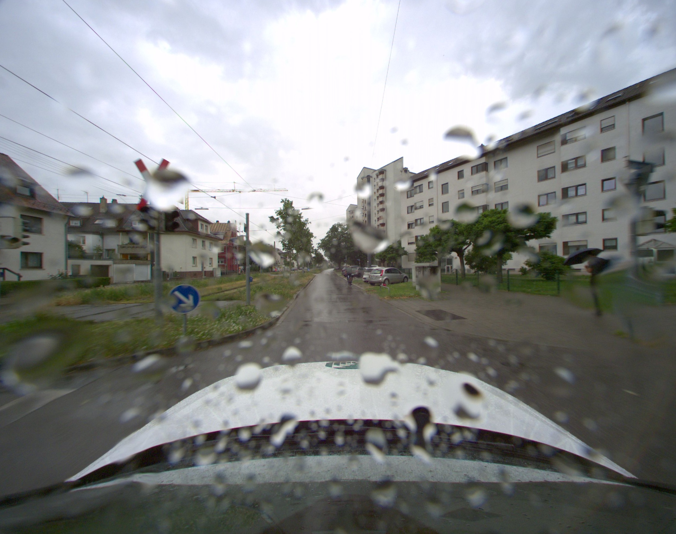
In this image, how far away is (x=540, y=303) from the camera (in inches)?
357

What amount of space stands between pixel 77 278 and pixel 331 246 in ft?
195

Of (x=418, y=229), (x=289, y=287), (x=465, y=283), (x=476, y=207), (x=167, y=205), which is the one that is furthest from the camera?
(x=418, y=229)

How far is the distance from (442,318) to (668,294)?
10.1 metres

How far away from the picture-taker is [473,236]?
649 inches

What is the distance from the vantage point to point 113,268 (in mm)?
27996

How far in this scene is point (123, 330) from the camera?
467 centimetres

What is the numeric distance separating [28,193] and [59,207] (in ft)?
6.00

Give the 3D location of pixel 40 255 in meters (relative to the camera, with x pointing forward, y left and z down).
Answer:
(20.61, 24.65, -0.79)

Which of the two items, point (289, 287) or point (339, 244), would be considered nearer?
point (289, 287)

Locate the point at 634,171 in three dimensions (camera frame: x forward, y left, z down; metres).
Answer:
(5.50, -6.33, -2.02)

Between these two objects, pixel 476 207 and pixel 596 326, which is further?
pixel 476 207

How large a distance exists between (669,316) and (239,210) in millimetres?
11464

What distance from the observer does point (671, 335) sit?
5.43 meters

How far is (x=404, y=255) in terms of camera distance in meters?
45.6

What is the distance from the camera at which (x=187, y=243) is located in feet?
120

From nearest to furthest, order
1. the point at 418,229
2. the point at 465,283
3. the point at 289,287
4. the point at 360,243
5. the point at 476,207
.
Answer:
the point at 289,287 < the point at 465,283 < the point at 476,207 < the point at 418,229 < the point at 360,243

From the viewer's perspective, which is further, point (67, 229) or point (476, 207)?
point (476, 207)

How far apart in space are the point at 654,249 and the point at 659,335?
24619 mm

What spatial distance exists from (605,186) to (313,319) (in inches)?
1235

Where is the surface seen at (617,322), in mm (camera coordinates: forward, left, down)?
(6413, -6976, 1434)

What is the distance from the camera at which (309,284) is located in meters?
22.1

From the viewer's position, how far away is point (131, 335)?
480cm
